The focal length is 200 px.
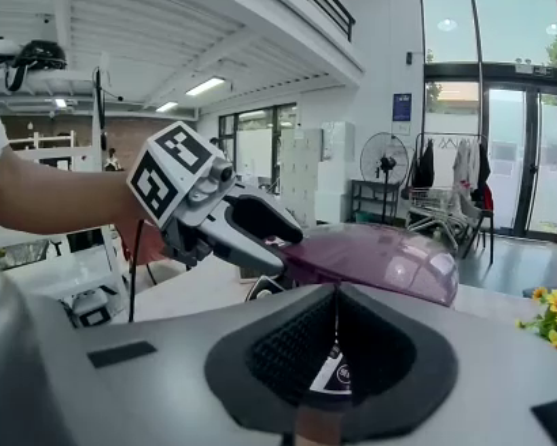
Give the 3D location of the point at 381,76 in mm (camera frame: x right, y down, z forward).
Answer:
(1525, -2333, 2459)

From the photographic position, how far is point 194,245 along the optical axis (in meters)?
0.251

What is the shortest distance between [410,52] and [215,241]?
371.0 cm

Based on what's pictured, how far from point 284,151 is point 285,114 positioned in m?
1.204

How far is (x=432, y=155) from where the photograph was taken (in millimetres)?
2194

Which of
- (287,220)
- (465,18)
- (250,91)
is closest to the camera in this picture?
(287,220)

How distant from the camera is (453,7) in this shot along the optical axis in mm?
1353

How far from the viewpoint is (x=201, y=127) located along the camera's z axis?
5894 millimetres

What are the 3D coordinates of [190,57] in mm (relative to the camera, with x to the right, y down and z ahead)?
(-1545, -2437, 2629)

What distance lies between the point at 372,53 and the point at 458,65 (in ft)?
4.724

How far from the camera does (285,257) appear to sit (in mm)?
231

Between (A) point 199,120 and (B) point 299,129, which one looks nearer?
(B) point 299,129

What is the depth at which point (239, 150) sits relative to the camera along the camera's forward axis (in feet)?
17.756

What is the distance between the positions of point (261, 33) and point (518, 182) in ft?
13.266

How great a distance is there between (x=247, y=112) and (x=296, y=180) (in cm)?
264.0

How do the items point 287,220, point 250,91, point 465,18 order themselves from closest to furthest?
point 287,220
point 465,18
point 250,91

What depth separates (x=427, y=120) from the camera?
7.690 ft

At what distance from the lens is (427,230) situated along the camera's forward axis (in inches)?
96.80

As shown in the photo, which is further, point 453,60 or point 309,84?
point 309,84

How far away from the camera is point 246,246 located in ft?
0.720

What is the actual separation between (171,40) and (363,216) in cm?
367.0

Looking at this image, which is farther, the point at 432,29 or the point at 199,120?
the point at 199,120

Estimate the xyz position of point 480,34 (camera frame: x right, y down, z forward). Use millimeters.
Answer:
(2870, -2833, 1269)
